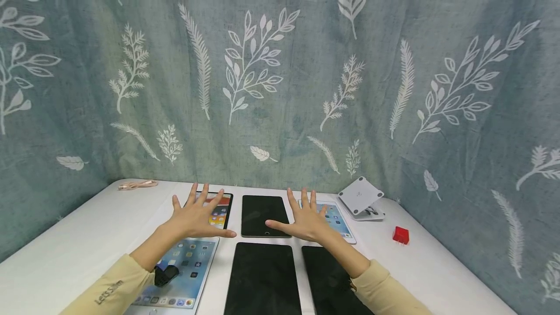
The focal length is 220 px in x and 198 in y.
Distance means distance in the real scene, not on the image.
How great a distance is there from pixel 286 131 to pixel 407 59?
41.4 cm

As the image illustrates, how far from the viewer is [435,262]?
538mm

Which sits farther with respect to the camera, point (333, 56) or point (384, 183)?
point (384, 183)

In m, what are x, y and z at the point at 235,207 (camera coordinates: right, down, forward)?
(-0.114, 0.169, 0.656)

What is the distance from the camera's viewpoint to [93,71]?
548 millimetres

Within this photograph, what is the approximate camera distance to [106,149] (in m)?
0.64

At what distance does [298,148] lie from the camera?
0.73m

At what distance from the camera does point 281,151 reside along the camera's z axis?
2.403ft

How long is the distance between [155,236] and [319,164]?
1.825 feet

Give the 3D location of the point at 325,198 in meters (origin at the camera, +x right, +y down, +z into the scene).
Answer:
(0.192, 0.173, 0.807)

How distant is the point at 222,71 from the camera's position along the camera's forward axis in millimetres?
600

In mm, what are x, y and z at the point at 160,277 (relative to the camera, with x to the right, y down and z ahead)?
(-186, 222, 357)

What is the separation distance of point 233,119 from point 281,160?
8.82 inches

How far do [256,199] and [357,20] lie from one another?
692mm

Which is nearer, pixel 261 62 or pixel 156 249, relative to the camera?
pixel 156 249

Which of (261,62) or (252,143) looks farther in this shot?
(252,143)

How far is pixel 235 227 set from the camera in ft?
1.86

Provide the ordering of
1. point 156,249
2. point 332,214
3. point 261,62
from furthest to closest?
point 332,214 > point 261,62 > point 156,249

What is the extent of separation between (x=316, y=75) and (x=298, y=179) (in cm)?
38.9

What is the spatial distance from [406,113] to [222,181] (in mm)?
659

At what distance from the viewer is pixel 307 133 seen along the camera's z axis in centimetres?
71.0

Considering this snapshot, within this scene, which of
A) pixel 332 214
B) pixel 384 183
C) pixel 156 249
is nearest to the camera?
pixel 156 249

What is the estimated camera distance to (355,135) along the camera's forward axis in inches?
29.12
